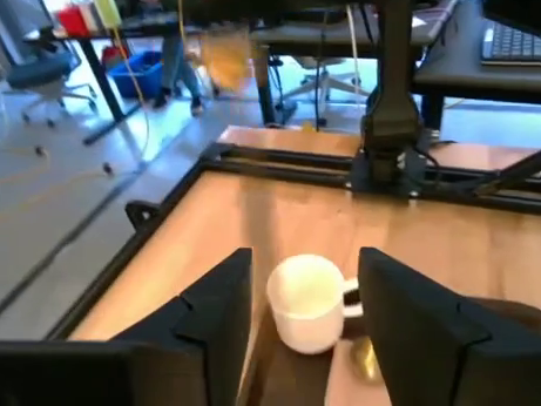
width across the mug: 3 inches
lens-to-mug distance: 18 inches
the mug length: 5 inches
